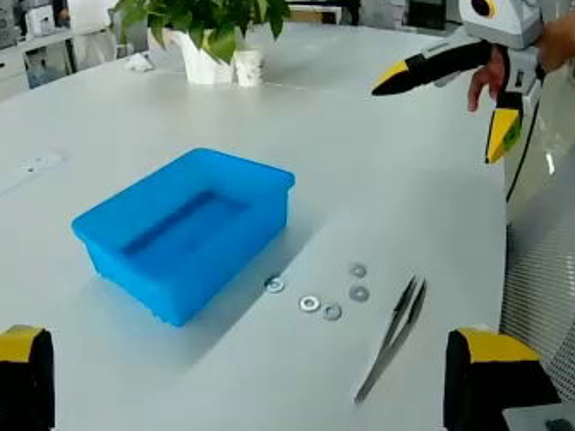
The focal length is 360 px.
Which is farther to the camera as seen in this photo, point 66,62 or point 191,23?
point 66,62

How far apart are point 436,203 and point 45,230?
42.8 cm

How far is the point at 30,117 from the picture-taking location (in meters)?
0.63

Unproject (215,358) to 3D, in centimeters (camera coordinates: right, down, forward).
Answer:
(-4.6, 9.8, 22.9)

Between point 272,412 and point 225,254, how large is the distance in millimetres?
122

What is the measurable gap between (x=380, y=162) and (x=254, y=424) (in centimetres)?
35.4

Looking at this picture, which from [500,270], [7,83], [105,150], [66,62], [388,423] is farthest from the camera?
[66,62]

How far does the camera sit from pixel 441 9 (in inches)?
188.92

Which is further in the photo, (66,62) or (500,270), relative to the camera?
(66,62)

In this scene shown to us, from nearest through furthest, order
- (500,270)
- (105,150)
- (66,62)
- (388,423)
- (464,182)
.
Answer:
1. (388,423)
2. (500,270)
3. (464,182)
4. (105,150)
5. (66,62)

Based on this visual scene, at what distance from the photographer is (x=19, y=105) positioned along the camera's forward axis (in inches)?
28.15

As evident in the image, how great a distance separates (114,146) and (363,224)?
1.250 ft

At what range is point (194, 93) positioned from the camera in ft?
2.30

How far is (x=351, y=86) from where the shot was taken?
73.4cm

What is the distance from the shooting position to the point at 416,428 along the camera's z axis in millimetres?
185

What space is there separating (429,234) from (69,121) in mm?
648

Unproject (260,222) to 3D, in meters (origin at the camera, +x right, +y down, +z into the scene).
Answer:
(-0.023, 0.006, 0.298)

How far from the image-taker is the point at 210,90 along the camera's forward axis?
716 mm

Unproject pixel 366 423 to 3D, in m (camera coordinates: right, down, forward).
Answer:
(0.051, 0.127, 0.192)

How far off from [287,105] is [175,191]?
34.9 centimetres

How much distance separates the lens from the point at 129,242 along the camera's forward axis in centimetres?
31.4

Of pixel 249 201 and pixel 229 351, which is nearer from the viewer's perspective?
pixel 229 351

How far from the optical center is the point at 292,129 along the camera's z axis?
536mm
